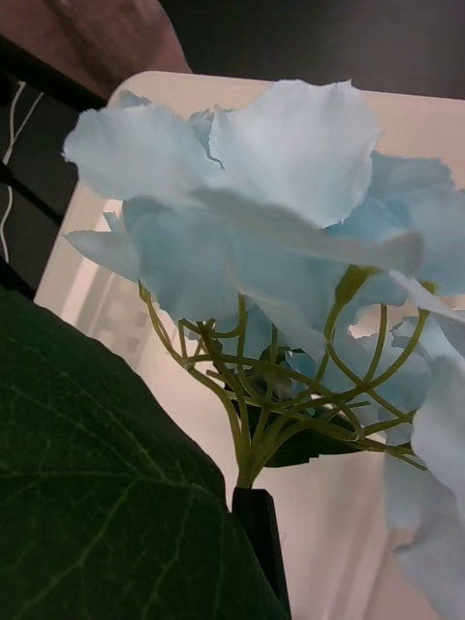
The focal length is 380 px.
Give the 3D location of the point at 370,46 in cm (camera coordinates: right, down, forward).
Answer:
(45.3, -85.3, 121.5)

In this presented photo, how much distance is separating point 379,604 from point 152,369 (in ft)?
0.90

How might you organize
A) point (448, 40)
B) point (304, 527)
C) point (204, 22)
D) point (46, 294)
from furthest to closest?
point (204, 22) → point (448, 40) → point (46, 294) → point (304, 527)

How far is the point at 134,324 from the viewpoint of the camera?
394 millimetres

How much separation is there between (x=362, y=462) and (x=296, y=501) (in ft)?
0.21

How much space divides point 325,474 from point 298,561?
0.07m

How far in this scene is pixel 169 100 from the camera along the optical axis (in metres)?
0.44

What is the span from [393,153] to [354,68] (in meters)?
1.08

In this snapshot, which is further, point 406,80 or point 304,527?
point 406,80

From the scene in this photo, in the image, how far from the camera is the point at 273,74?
127.8cm

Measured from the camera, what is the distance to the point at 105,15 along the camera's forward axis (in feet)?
2.71

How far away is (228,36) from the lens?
4.441 ft

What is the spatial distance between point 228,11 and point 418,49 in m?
0.69

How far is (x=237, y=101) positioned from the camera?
16.48 inches

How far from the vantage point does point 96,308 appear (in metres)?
0.41

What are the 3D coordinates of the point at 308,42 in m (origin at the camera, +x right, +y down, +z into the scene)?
(0.265, -0.909, 1.272)

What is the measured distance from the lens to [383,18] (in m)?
1.22

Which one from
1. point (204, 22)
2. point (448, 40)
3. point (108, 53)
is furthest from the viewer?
point (204, 22)

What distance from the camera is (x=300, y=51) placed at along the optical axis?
1.27m

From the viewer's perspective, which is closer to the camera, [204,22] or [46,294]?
[46,294]

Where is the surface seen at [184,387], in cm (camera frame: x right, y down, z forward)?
(-4.4, 7.3, 36.3)

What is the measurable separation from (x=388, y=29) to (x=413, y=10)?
9.3 centimetres

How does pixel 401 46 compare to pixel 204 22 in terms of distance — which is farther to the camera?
pixel 204 22
